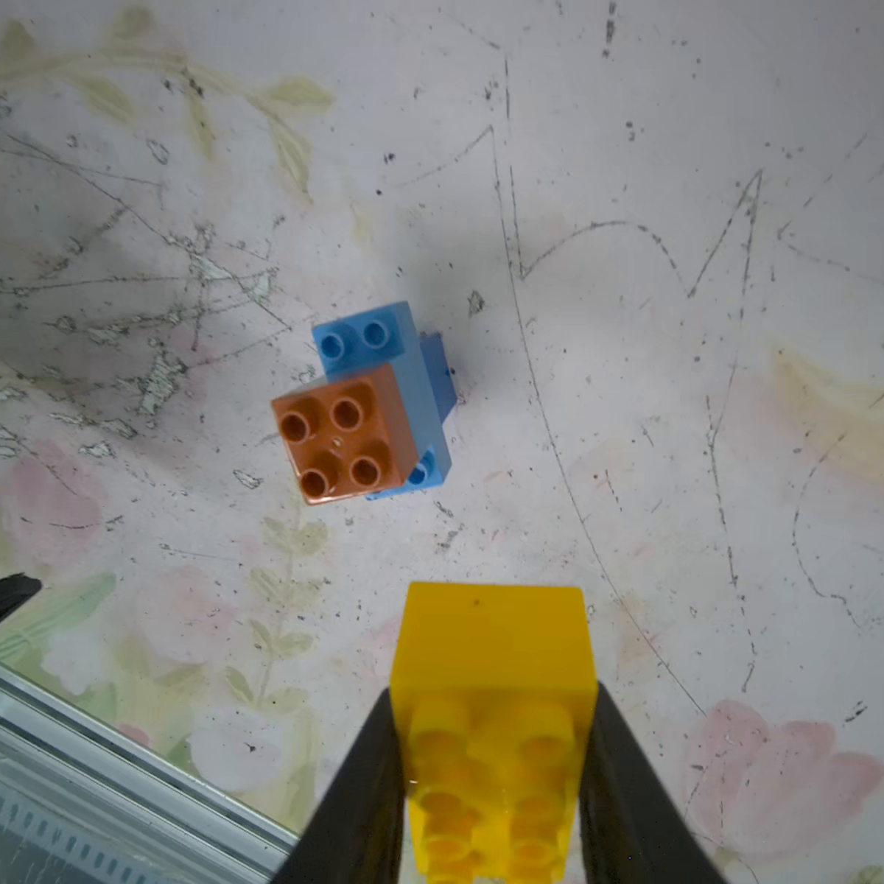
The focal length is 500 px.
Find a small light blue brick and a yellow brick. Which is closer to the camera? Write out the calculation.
Small light blue brick: pixel (370, 339), depth ~ 17.0 cm
Yellow brick: pixel (493, 667), depth ~ 7.7 cm
Depths: 7.7 < 17.0
Closer to the camera: yellow brick
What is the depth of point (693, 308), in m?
0.212
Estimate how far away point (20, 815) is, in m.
0.346
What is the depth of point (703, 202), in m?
0.201
